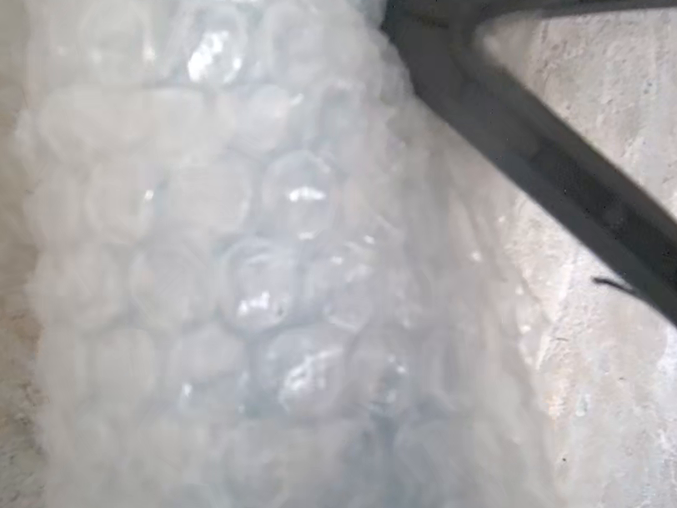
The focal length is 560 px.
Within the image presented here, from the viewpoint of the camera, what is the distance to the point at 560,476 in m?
0.17

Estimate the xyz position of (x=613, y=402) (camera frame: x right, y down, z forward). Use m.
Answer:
(0.086, 0.045, 0.183)

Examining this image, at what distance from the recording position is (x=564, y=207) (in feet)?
0.26

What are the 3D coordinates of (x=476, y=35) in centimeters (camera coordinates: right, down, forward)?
(2.0, -3.0, 8.7)

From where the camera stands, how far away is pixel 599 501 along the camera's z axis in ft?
0.60

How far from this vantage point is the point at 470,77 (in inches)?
3.34

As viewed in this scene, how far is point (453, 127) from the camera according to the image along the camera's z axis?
88mm

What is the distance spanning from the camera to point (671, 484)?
0.20 meters

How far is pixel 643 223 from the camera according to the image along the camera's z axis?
0.08m

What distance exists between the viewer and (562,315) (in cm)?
16.8

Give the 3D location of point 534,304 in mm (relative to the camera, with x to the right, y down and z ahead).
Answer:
(54, 14, 161)

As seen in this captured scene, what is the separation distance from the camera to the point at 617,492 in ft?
0.61
